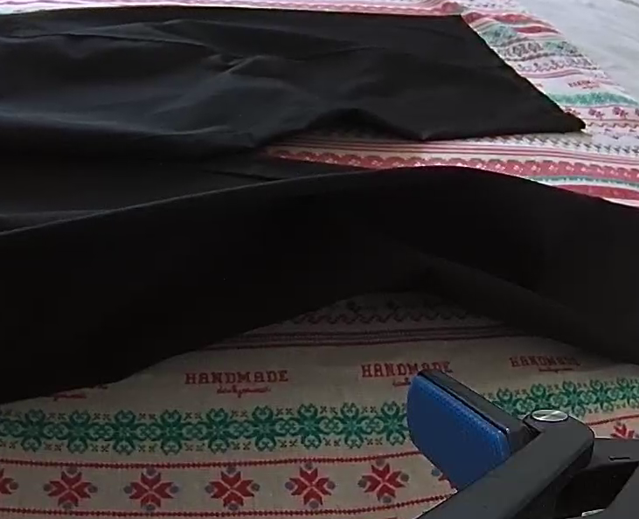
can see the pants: true
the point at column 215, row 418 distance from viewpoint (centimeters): 23.4
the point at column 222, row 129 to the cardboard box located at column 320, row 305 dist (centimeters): not in frame
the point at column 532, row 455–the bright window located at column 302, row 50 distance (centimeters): can't see any bright window
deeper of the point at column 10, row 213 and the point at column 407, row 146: point at column 407, row 146
